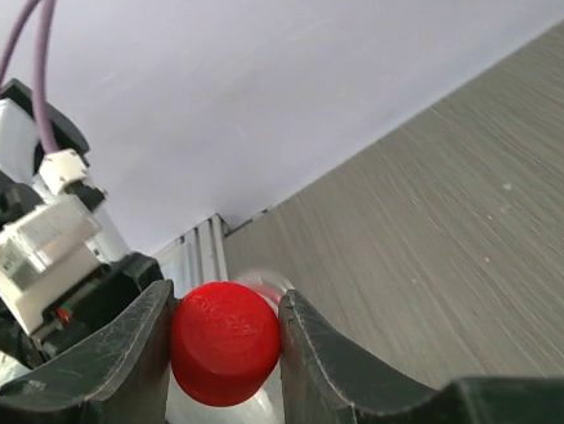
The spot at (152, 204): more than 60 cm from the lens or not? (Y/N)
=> Y.
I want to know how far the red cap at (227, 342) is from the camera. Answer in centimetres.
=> 12.8 cm.
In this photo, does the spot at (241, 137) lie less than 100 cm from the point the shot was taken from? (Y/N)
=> Y.
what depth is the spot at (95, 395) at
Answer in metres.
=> 0.066 m.
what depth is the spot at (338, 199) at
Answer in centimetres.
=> 70.5 cm.
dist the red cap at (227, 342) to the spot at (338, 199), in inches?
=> 23.1 in.
